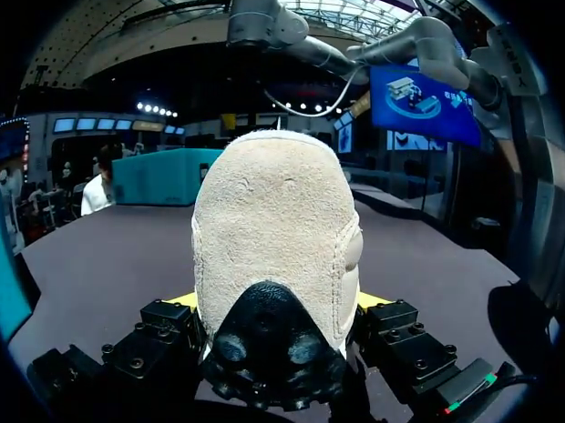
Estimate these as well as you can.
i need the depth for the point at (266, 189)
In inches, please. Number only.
3.1
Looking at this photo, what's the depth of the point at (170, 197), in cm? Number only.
42.1
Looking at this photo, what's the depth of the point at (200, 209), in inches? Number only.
3.3
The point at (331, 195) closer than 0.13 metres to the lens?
yep
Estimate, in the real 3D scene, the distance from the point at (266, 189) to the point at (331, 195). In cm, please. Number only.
2.7
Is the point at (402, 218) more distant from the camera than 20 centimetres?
yep
